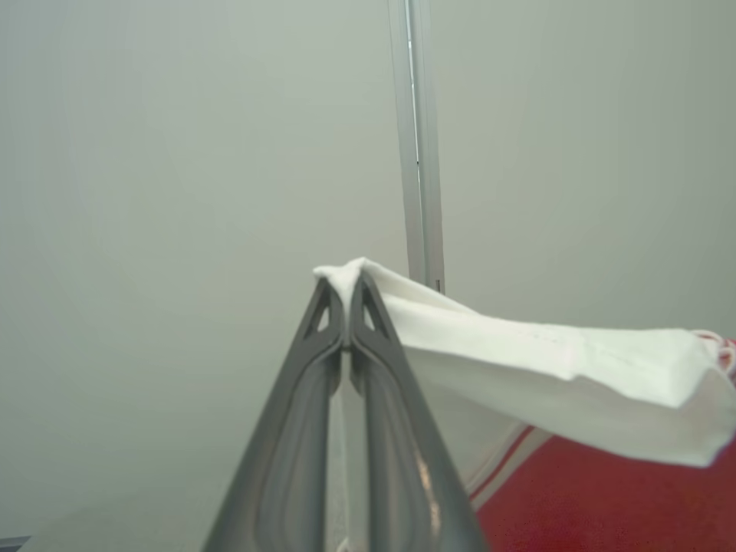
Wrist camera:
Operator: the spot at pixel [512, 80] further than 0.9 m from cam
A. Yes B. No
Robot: B
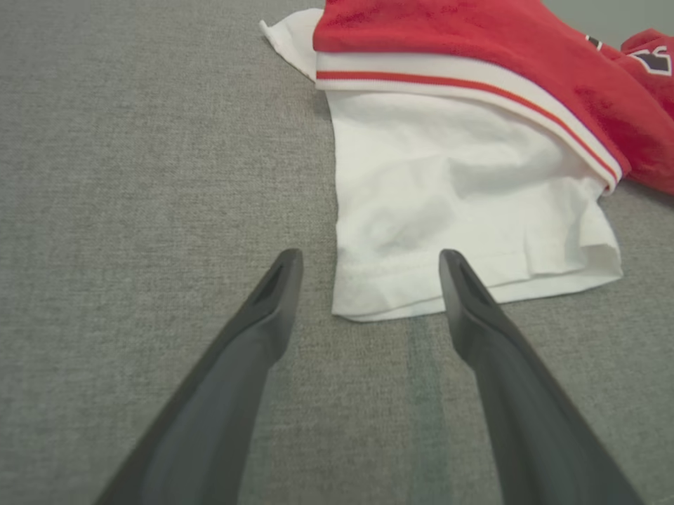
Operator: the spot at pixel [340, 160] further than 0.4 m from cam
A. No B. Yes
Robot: A
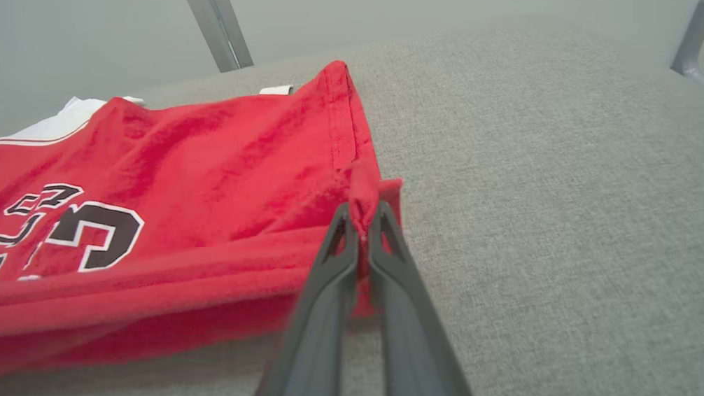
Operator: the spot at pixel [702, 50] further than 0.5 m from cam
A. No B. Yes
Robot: B
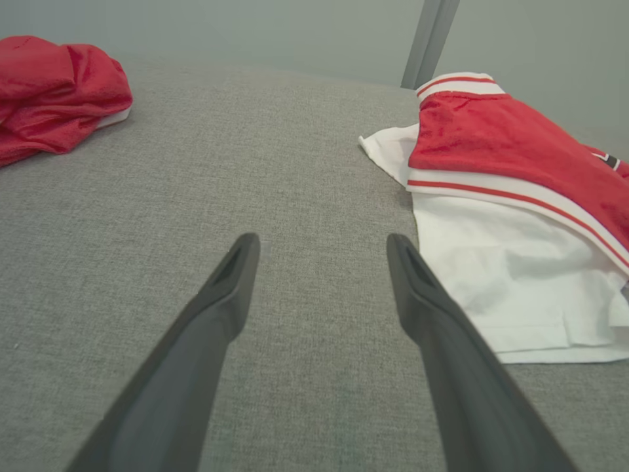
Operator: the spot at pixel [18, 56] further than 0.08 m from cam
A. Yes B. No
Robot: A
